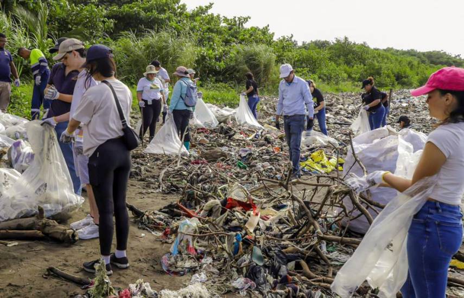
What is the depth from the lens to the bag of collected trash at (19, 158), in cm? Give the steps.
Edges: (28, 143), (11, 167)
True size across the line of sight ≈ 32.8 cm
Size in the image = sqrt((28 - 11)^2 + (167 - 143)^2) = 29 px
Focal length ≈ 430 px
Depth = focal length * true size / size in the image = 430 * 32.8 / 29 = 486.3 cm
